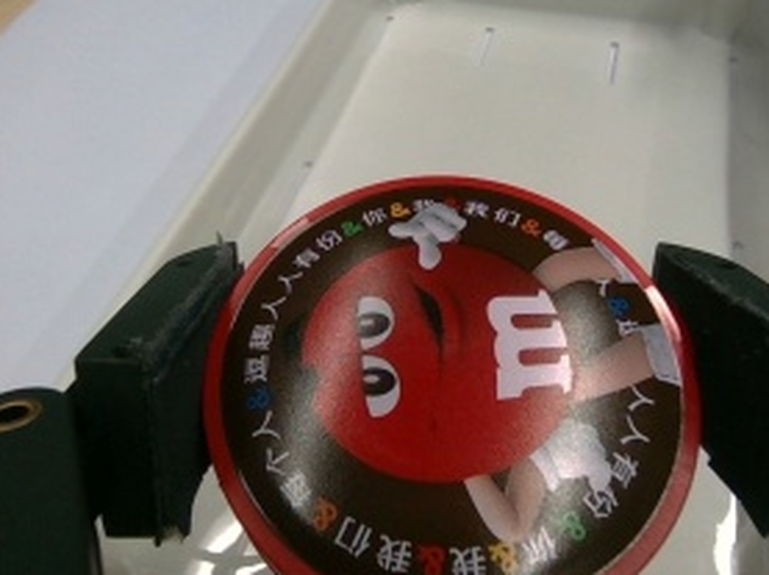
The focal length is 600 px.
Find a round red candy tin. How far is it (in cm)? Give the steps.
Position in the image: (451, 415)
Endpoints: (206, 377), (689, 377)
Apparent span = 689 - 206 = 483 px
Physical span: about 6.1 cm
Distance = focal length * physical span / apparent span = 600 * 6.1 / 483 = 7.6 cm
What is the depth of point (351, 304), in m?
0.081
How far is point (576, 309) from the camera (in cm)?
8.0
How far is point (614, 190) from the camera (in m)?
0.246
